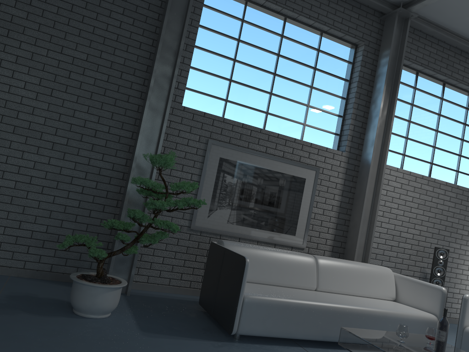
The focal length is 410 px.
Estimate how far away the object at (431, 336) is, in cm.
310.6
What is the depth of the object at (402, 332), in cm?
299.4
